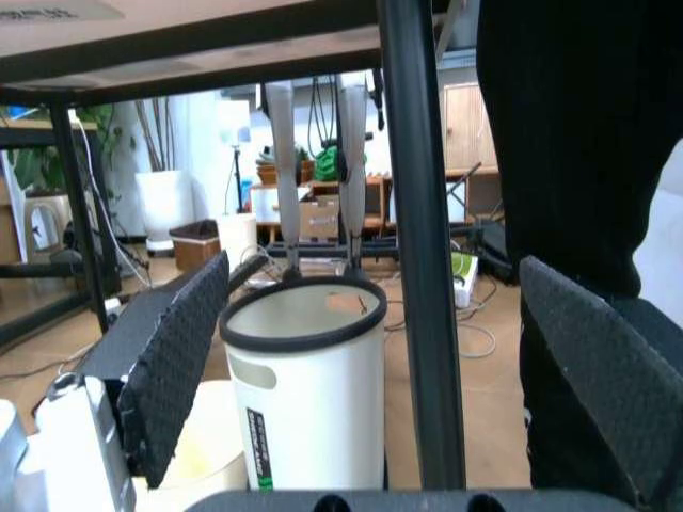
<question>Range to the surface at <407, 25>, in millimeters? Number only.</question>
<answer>283</answer>
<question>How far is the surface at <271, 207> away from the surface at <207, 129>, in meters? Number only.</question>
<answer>0.872</answer>
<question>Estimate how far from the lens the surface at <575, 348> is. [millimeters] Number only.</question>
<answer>93</answer>
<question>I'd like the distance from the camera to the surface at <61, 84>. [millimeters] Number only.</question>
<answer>965</answer>
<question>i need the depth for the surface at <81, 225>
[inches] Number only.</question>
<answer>49.1</answer>
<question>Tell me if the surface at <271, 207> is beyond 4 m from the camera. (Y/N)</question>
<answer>N</answer>
